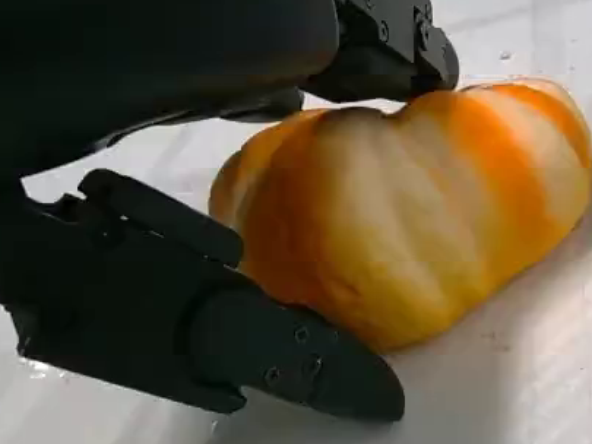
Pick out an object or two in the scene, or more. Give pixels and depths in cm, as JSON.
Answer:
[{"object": "roll", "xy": [414, 206], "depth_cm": 12.7}]

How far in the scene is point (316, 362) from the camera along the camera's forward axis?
10.5cm

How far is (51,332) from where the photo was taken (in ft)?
0.27

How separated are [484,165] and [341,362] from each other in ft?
0.19

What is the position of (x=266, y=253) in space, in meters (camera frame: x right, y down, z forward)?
(-0.007, 0.007, 0.136)

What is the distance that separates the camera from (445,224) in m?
0.13

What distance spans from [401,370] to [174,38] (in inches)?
3.87

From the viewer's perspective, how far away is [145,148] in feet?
1.03

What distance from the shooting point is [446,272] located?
12.9 cm

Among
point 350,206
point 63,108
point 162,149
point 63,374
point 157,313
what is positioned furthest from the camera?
point 162,149

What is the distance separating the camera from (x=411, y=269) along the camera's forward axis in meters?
0.13

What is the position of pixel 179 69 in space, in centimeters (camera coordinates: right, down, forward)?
(-1.4, -1.8, 7.0)

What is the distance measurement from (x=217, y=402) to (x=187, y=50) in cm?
5.6

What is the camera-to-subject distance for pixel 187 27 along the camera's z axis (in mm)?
70

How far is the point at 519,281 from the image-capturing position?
0.464 feet

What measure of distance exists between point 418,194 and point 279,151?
0.109 feet

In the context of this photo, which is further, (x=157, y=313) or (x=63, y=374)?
(x=63, y=374)

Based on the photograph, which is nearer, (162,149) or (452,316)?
(452,316)
